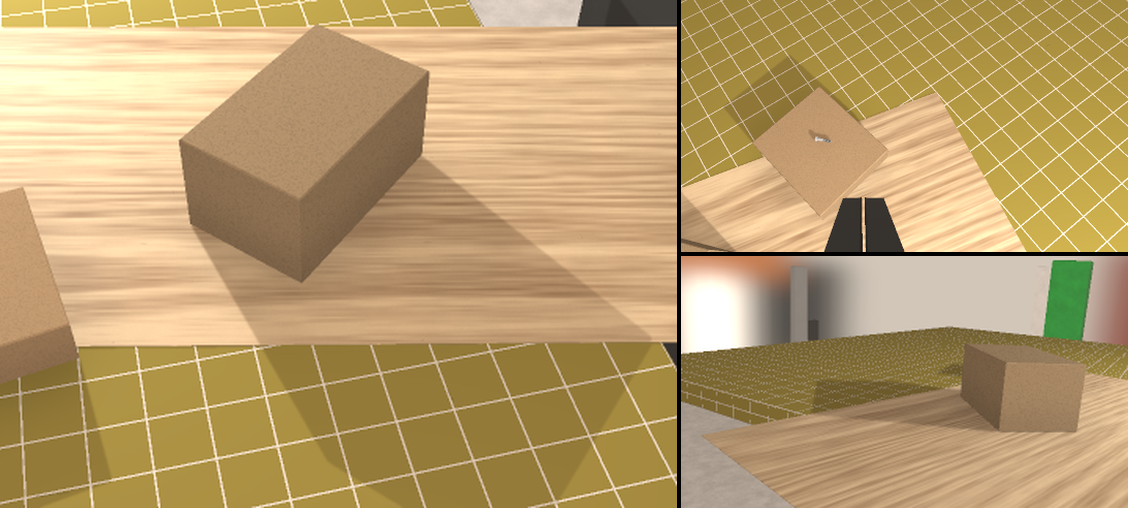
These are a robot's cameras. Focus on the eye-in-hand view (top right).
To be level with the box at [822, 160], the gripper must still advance 20.5 cm.
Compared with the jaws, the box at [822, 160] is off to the left.
